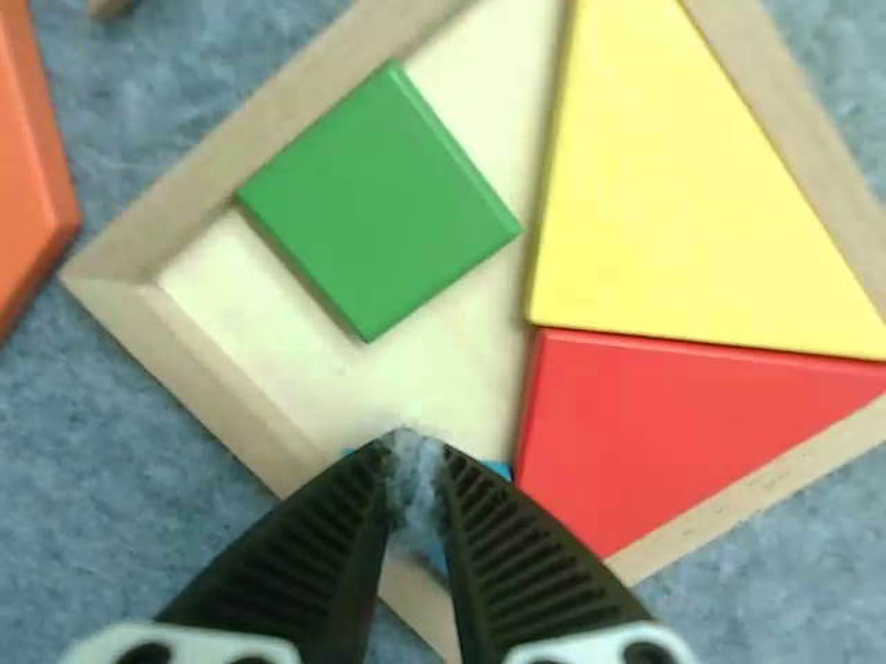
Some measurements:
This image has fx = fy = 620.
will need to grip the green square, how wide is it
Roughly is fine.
approx. 0.03 m
